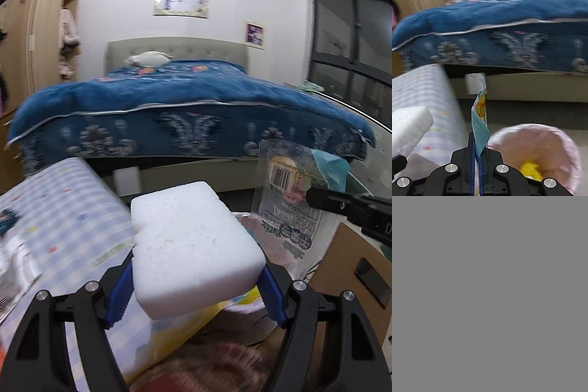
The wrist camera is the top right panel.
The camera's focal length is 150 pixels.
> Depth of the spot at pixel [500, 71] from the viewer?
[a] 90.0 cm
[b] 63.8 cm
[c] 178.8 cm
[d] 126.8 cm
b
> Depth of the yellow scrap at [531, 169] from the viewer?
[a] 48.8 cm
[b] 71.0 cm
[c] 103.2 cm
a
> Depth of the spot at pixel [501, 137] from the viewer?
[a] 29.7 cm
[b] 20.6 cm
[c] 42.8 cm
c
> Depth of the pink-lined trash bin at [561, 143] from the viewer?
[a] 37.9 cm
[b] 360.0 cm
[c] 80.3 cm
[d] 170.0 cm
a
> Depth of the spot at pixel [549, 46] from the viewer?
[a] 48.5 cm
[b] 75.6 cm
a
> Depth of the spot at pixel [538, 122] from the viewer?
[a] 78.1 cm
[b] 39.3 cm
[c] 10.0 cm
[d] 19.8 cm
a
